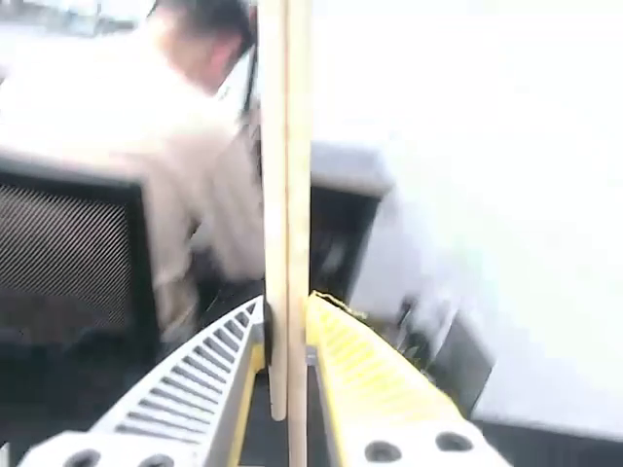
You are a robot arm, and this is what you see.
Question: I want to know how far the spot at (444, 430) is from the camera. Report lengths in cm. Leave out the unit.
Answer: 7.4

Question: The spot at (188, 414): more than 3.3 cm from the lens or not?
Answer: Yes

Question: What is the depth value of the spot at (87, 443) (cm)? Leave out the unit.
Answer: 7.0

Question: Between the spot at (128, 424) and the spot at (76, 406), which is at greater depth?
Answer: spot at (76, 406)

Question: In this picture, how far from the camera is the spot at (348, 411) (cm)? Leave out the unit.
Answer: 8.3

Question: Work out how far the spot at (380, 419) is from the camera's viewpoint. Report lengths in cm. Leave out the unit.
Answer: 8.0

